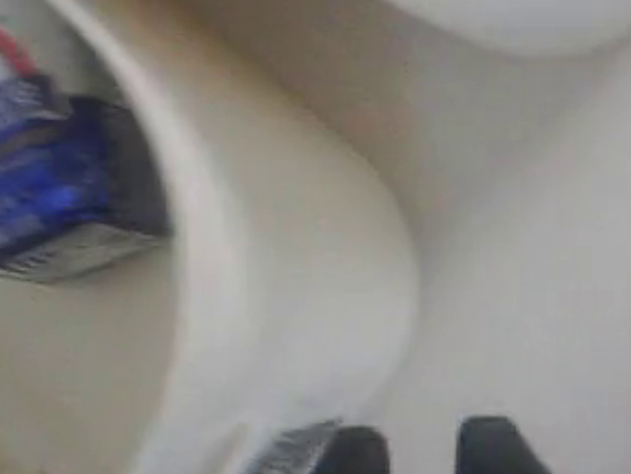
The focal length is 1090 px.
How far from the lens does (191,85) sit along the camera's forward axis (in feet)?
0.645

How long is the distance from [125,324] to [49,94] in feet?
0.258

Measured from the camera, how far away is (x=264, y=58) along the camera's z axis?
34.0 cm

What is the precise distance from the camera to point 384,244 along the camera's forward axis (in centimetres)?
28.2

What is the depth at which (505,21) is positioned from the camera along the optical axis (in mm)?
231

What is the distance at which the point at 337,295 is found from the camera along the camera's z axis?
23.7cm

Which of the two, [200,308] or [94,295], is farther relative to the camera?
[94,295]

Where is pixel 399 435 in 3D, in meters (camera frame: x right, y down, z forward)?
(0.024, 0.057, 0.309)

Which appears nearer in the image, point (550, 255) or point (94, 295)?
point (550, 255)

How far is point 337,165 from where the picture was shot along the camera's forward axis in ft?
0.888

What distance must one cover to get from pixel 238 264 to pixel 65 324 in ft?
0.616

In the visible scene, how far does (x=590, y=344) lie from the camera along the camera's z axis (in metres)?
0.288

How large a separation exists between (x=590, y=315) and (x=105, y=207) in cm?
13.6

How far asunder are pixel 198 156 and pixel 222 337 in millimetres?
30

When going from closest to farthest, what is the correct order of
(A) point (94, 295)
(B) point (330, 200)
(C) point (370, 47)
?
(B) point (330, 200)
(C) point (370, 47)
(A) point (94, 295)

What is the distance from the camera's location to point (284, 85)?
33.5cm

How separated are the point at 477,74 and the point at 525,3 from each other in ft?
0.312

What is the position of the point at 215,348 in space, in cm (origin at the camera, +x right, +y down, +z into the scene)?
(-1.7, 1.9, 18.3)

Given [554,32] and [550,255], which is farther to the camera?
[550,255]

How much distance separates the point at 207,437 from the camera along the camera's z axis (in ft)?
0.640

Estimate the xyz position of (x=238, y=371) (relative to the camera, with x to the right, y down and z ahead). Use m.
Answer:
(-0.014, 0.024, 0.194)

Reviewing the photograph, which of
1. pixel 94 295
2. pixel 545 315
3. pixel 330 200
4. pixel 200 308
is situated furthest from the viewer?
pixel 94 295

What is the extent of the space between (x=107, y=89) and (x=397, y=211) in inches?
3.55
